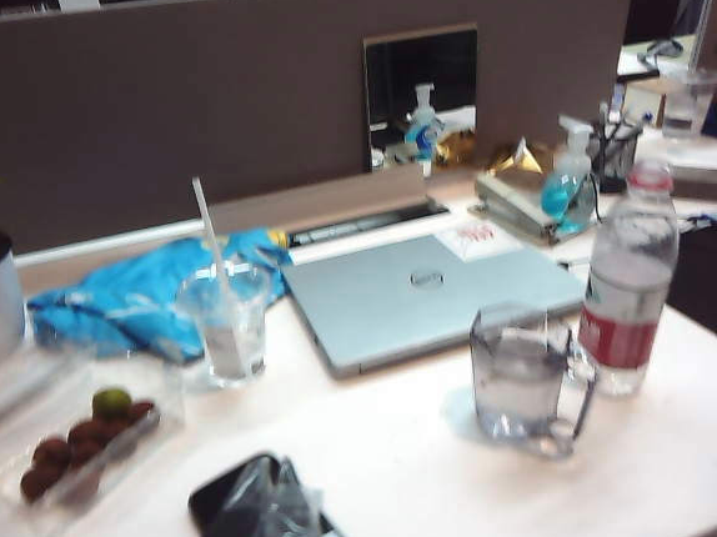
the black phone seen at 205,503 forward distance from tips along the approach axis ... 238 millimetres
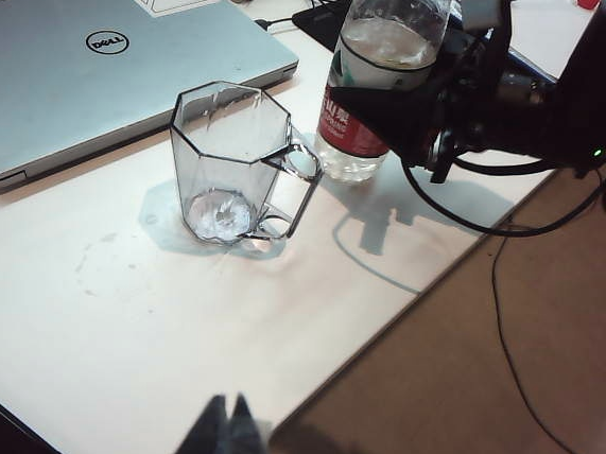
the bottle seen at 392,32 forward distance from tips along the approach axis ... 289 millimetres
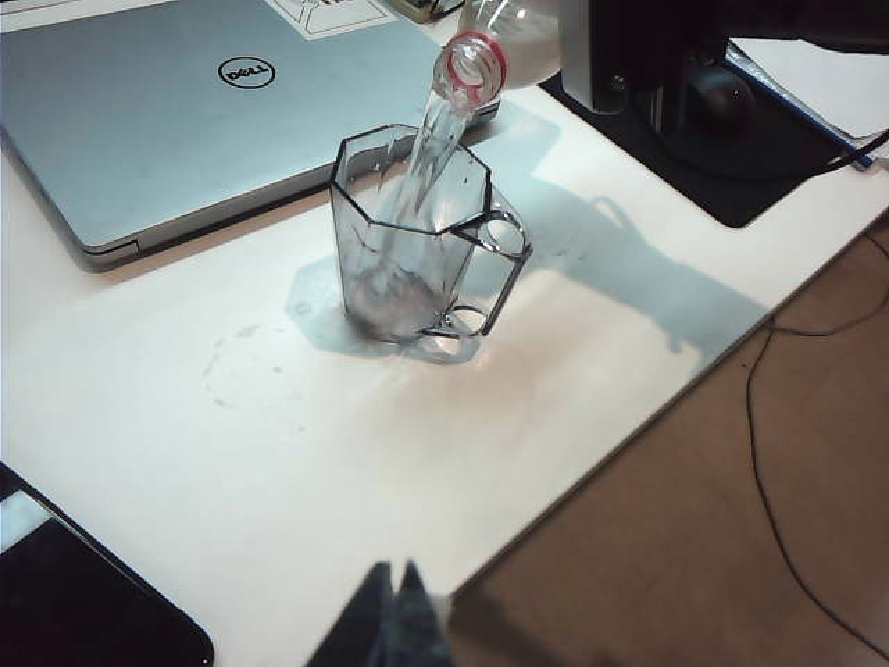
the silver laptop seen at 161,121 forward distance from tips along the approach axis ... 370 millimetres
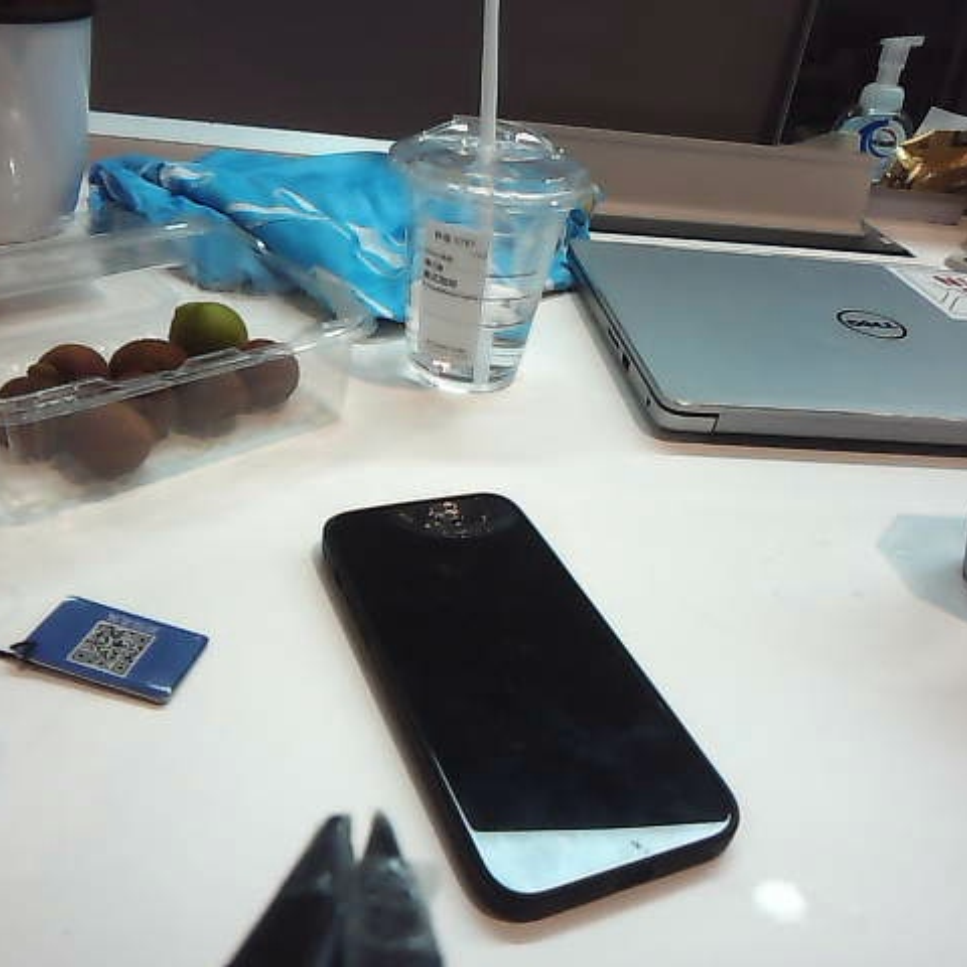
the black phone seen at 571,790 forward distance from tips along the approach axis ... 119 millimetres
